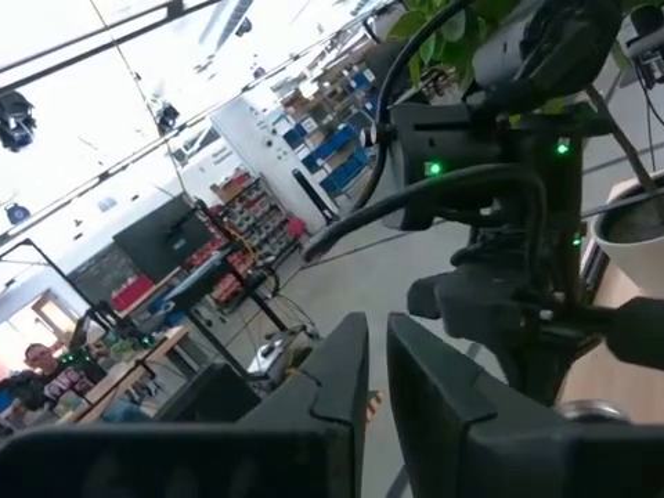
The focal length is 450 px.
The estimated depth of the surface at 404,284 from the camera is 337 centimeters.
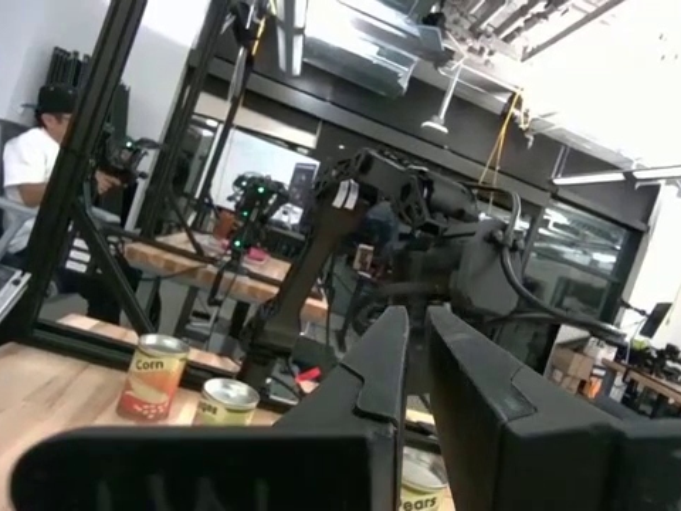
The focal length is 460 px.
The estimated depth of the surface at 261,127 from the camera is 517 centimeters.
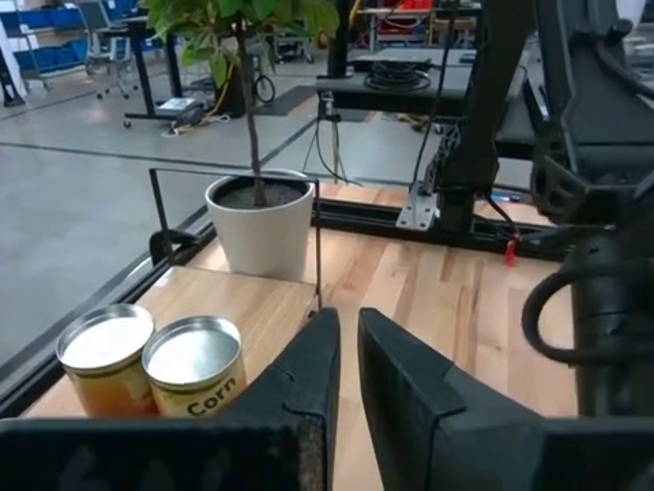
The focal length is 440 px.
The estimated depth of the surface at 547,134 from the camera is 31 centimeters.
